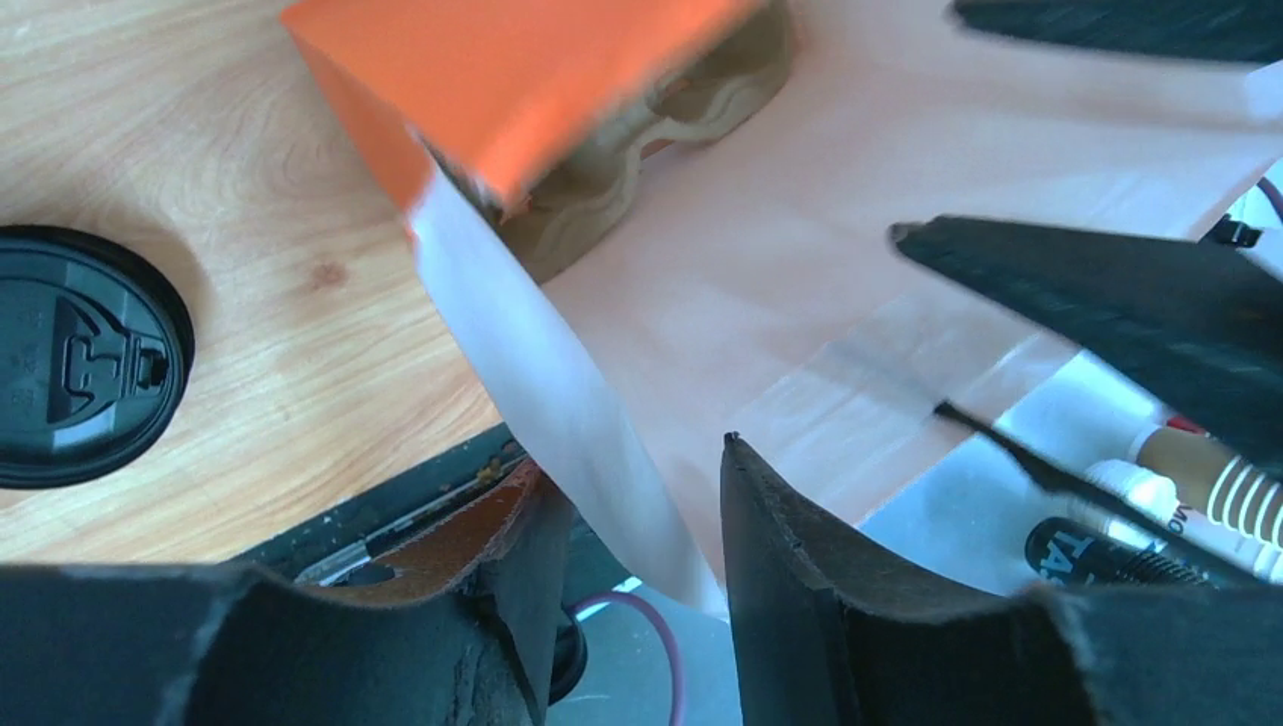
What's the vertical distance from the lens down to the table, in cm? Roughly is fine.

It's 35 centimeters up.

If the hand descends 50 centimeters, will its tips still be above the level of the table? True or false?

false

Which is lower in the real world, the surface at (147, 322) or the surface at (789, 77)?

It's the surface at (147, 322).

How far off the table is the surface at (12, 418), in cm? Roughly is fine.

Its height is 5 centimeters.

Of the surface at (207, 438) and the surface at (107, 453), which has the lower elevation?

The surface at (207, 438) is lower.

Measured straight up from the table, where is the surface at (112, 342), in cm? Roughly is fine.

It's 5 centimeters up.

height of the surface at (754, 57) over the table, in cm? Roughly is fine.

Its height is 6 centimeters.

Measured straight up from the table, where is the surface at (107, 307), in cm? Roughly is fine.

Its height is 4 centimeters.

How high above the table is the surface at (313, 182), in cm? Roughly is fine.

Its height is 0 centimeters.

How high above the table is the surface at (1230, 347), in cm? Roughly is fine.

Its height is 30 centimeters.

